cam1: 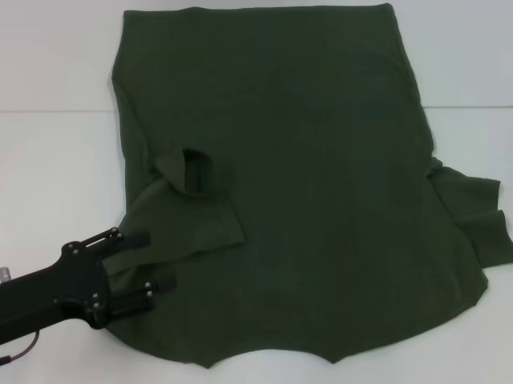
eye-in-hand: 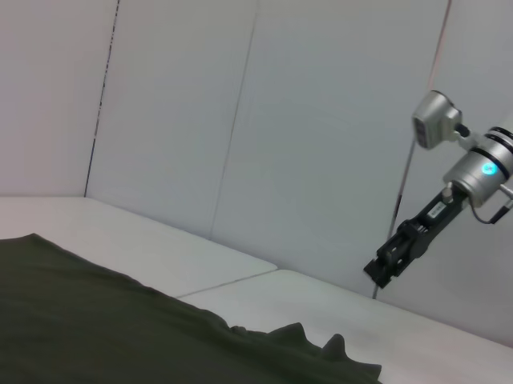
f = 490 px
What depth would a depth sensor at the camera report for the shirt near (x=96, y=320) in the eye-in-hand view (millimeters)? Depth: 558 mm.
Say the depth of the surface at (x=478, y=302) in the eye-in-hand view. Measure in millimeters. Its depth is about 833 mm.
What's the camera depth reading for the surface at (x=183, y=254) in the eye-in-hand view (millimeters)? Depth: 922 mm.
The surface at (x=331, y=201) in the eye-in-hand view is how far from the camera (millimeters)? Approximately 946 mm.
